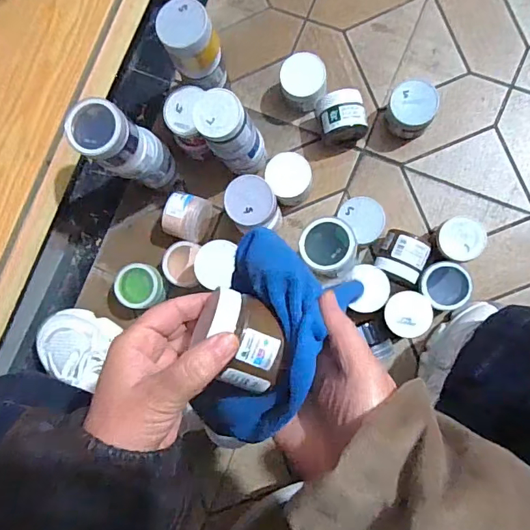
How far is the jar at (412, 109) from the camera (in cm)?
59.6
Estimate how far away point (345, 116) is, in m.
0.584
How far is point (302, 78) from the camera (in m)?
0.592
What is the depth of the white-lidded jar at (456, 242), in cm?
58.3
